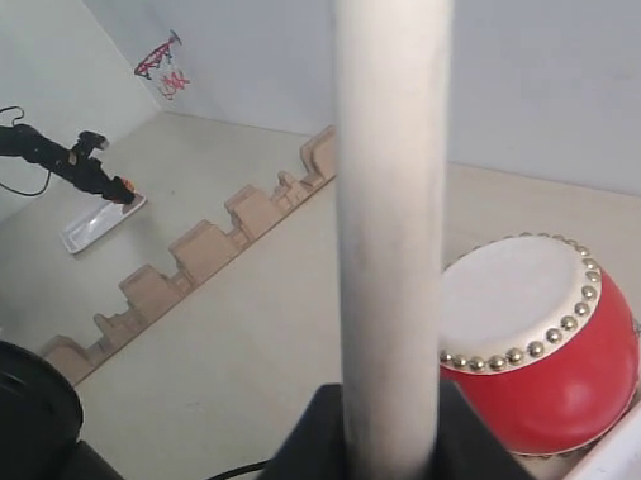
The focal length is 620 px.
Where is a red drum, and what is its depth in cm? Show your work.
Position in the image: (540, 338)
Opposite edges: (467, 255), (609, 427)
Size in the image = sqrt((609 - 467)**2 + (427 - 255)**2) = 223 px
Real size ~ 14.0 cm
Distance from the camera = focal length * real size / size in the image = 620 * 14.0 / 223 = 38.9 cm
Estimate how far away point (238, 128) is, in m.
1.36
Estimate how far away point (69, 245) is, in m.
1.28
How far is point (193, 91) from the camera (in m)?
1.47
